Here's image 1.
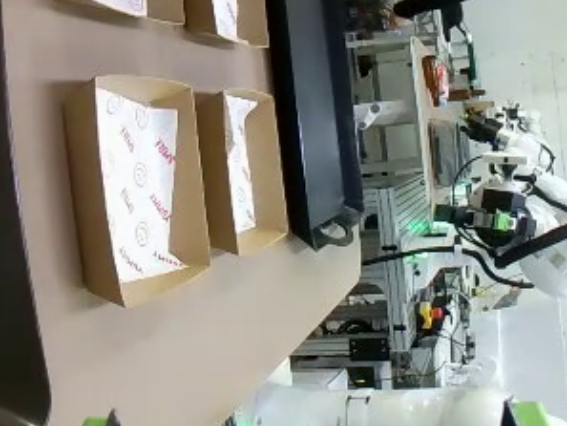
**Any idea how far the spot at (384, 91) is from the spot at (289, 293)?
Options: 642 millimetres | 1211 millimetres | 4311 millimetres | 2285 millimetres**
2285 millimetres

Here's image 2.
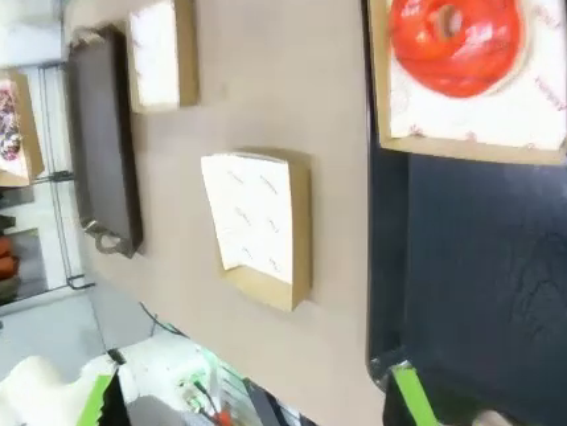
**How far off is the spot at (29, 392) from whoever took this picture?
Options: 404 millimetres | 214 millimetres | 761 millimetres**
761 millimetres

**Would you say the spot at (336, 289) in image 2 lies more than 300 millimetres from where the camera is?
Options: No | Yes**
Yes

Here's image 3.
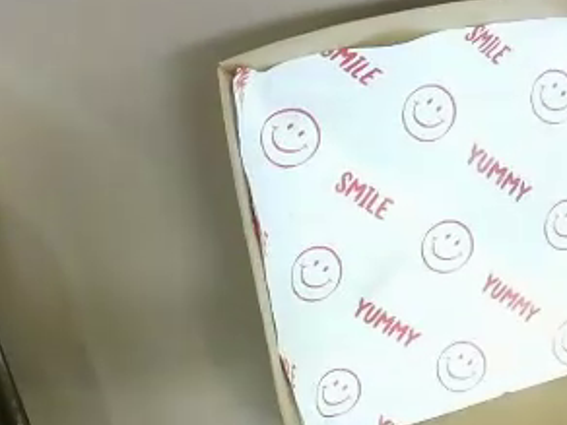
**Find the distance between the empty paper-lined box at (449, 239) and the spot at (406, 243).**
15 millimetres

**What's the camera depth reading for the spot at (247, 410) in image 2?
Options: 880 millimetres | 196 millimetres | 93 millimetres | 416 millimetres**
880 millimetres

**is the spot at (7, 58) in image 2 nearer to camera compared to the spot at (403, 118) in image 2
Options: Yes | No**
No

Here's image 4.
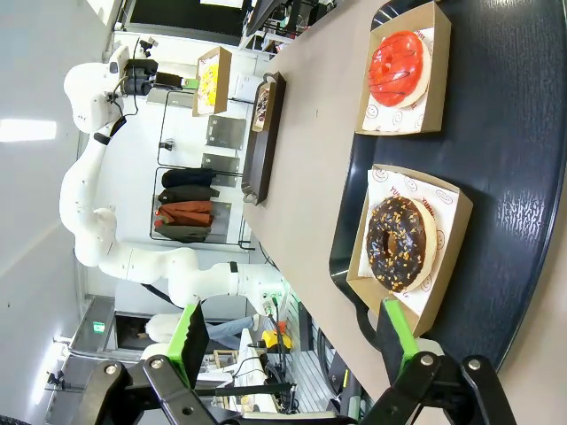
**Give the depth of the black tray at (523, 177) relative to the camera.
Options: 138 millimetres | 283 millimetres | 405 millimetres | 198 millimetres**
198 millimetres

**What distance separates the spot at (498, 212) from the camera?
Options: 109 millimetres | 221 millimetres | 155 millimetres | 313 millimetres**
221 millimetres

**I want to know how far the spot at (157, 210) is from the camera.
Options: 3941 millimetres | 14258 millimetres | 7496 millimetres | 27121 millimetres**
3941 millimetres

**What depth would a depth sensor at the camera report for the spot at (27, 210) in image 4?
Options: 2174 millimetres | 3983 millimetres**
2174 millimetres

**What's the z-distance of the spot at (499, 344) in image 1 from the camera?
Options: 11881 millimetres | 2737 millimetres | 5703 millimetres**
2737 millimetres

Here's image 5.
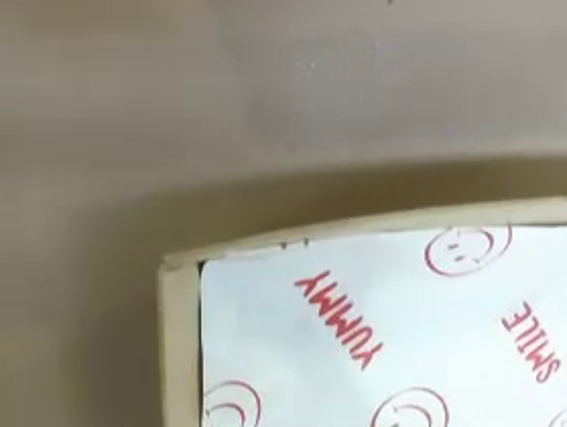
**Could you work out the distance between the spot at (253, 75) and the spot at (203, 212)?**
27 millimetres

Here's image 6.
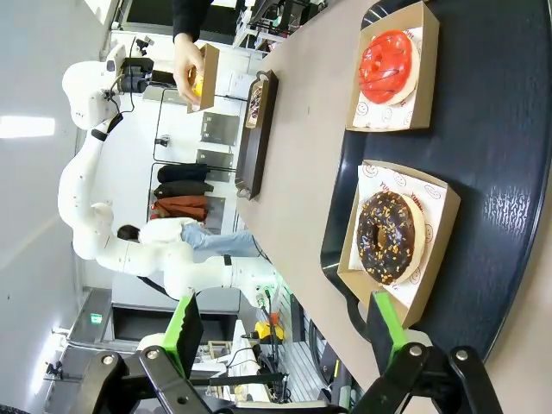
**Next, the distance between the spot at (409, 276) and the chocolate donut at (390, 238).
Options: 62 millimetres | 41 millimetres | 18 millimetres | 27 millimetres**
41 millimetres

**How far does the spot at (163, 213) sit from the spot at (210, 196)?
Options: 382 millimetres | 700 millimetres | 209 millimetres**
700 millimetres

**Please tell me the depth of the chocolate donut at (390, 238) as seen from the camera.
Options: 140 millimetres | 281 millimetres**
281 millimetres

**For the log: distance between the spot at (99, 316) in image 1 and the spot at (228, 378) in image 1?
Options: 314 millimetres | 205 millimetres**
205 millimetres

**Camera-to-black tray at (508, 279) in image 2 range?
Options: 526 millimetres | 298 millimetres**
298 millimetres

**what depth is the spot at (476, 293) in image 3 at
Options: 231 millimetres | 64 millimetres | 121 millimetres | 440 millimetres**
231 millimetres

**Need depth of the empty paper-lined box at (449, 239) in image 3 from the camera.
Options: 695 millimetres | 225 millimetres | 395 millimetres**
225 millimetres

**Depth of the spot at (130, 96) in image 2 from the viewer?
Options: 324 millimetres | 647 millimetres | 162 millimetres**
647 millimetres

